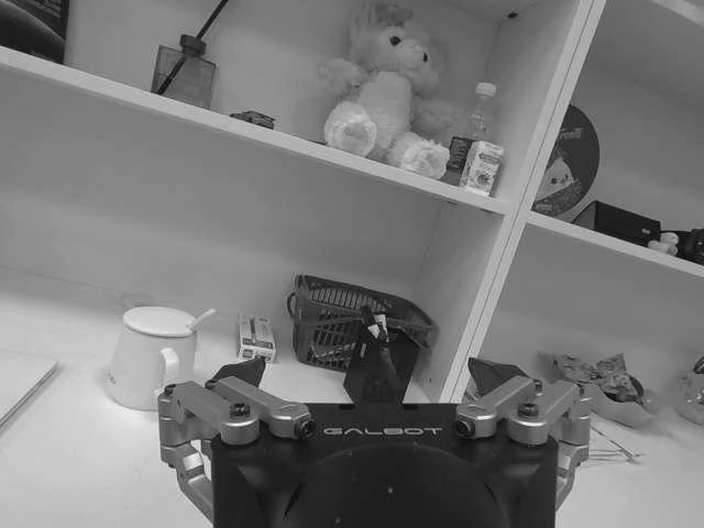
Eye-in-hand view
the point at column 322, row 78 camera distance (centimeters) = 67.7
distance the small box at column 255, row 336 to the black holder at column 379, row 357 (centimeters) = 22.8
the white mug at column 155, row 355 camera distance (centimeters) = 47.0
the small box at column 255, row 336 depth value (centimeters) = 72.3
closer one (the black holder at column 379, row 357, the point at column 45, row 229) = black holder at column 379, row 357
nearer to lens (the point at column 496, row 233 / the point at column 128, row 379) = point at column 128, row 379
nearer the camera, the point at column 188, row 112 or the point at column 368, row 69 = point at column 188, row 112
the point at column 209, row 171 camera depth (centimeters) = 77.5
